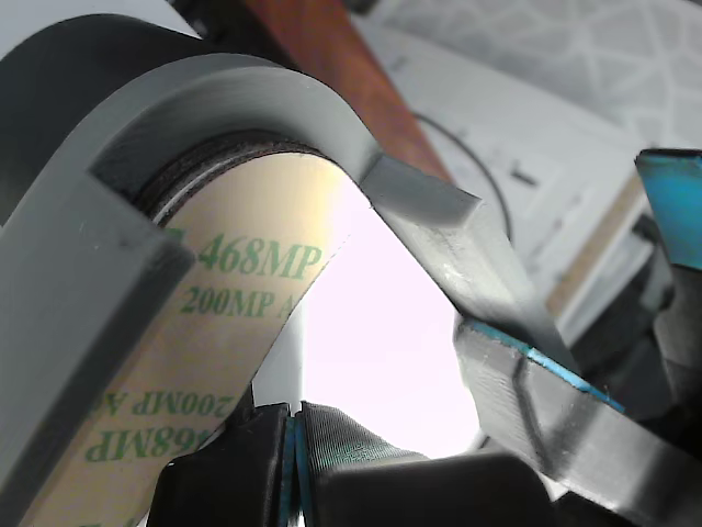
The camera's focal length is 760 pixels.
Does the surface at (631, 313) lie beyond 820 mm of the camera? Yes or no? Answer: Yes.
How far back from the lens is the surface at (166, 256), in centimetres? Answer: Estimated at 7.5 cm.
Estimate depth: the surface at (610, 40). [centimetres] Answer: Roughly 203.1 cm from the viewpoint.
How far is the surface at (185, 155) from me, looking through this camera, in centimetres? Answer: It's roughly 9.6 cm from the lens.
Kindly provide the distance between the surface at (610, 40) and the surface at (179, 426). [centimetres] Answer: The distance is about 219.6 cm.
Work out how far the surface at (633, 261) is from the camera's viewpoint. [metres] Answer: 2.016 m, roughly.
